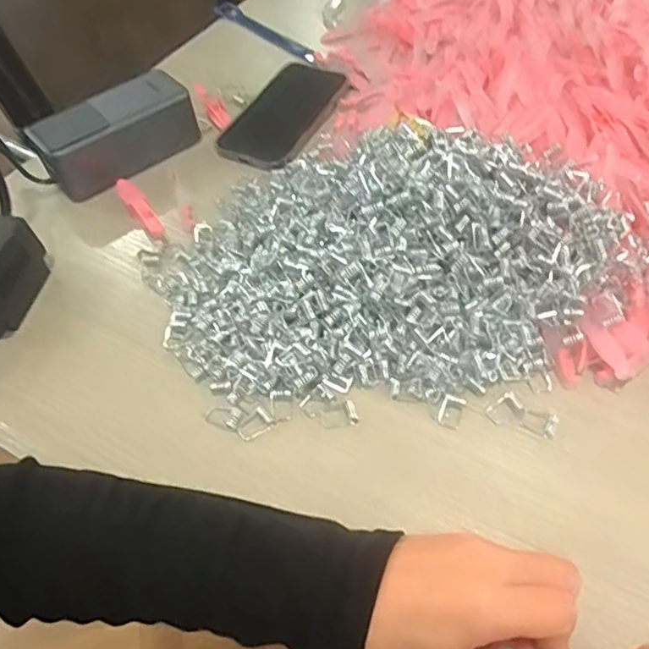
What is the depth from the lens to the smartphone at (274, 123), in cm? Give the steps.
Opposite edges: (329, 70), (241, 163)
Physical span across the line of sight: about 11.8 cm
Apparent span = sqrt((329 - 241)^2 + (163 - 70)^2) = 128 px
Focal length: about 600 px
Depth = focal length * physical span / apparent span = 600 * 11.8 / 128 = 55.3 cm
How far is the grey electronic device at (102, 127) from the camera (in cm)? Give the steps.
Opposite edges: (45, 168), (190, 95)
Physical span across the line of sight: about 13.8 cm
Apparent span = sqrt((190 - 45)^2 + (168 - 95)^2) = 162 px
Depth = focal length * physical span / apparent span = 600 * 13.8 / 162 = 51.1 cm
